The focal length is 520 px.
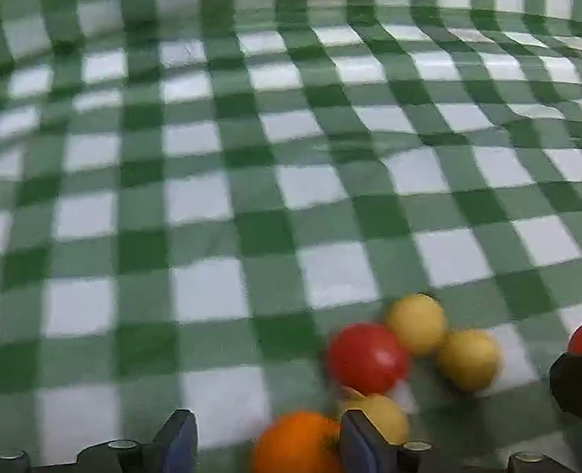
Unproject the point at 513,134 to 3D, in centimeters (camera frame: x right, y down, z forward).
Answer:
(15.5, -7.4, 33.3)

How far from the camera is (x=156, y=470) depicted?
9.6cm

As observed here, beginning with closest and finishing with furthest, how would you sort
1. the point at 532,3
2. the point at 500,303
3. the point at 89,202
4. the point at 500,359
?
the point at 500,359 < the point at 500,303 < the point at 89,202 < the point at 532,3

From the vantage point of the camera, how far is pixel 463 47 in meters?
0.41

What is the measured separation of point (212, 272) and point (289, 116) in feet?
0.45

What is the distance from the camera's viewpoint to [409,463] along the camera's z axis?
0.10 m

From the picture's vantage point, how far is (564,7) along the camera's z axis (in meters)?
0.46

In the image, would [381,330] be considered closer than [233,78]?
Yes

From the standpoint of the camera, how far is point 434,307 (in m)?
0.22

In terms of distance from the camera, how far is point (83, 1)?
36.2 cm

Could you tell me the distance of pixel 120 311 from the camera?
8.86 inches

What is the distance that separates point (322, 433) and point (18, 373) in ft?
0.45

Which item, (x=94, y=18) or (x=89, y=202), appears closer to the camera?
(x=89, y=202)

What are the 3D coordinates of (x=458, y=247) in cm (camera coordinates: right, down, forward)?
(8.8, 0.5, 26.3)

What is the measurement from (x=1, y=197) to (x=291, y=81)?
0.21 metres

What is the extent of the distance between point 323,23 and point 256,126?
15.7cm

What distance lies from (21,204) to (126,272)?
9.0 centimetres

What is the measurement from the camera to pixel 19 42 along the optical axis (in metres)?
0.36

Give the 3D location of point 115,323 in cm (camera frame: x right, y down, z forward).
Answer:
(-7.9, 3.8, 22.1)

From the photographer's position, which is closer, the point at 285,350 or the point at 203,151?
the point at 285,350

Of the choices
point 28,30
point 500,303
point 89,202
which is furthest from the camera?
point 28,30

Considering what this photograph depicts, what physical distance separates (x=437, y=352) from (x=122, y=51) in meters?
0.34

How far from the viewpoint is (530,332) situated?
231mm
